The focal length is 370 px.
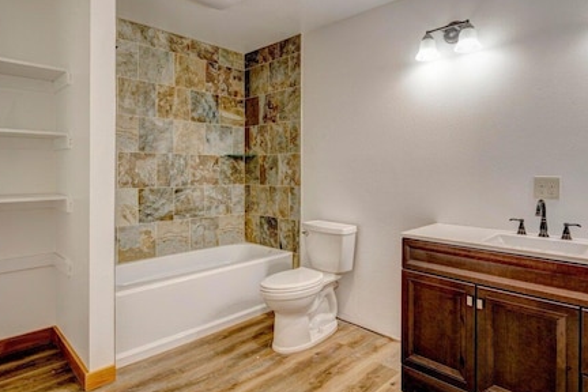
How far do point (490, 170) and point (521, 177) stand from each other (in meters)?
0.18

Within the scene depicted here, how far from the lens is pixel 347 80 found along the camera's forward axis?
286cm

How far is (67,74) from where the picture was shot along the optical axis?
243 cm

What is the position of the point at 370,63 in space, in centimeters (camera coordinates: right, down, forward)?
(60, -102, 268)

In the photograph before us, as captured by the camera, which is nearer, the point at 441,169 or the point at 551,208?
the point at 551,208

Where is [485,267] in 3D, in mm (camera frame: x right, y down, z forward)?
(937, 343, 1733)

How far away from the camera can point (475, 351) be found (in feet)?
5.83

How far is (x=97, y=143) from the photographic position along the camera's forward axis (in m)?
2.19

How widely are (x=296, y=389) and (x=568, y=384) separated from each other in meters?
1.35

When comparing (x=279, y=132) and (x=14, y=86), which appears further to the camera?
(x=279, y=132)

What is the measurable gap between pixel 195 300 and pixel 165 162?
50.6 inches

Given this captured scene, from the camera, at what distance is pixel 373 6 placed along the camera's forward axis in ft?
8.45

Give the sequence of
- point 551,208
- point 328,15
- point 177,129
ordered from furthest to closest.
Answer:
1. point 177,129
2. point 328,15
3. point 551,208

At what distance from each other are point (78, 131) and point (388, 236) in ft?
7.04

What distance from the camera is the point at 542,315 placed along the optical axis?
1.55 m

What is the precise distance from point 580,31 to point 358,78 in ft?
4.77

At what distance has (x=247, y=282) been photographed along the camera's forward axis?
3.12 metres

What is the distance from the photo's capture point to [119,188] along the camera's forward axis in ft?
10.4

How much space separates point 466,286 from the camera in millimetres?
1789

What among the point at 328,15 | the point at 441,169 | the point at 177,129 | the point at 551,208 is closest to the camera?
the point at 551,208

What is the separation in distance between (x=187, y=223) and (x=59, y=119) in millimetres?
1345

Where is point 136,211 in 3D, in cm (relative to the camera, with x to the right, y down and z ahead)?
(-131, 12, 328)
